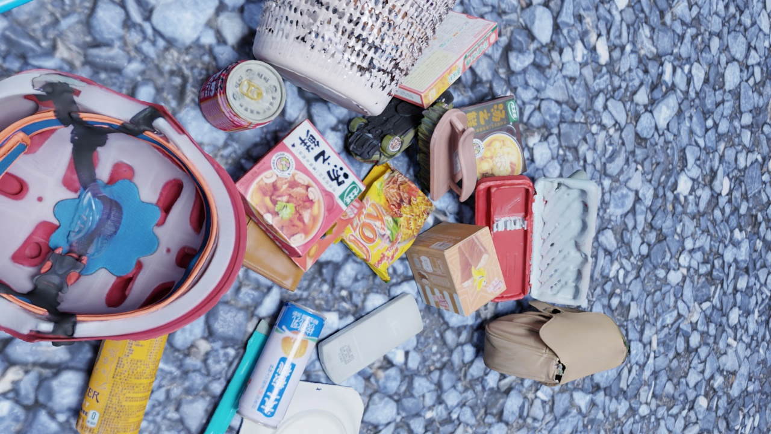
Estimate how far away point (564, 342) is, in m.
0.76
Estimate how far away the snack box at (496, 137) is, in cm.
78.5
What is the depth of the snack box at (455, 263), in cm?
73.5
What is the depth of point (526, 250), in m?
0.73
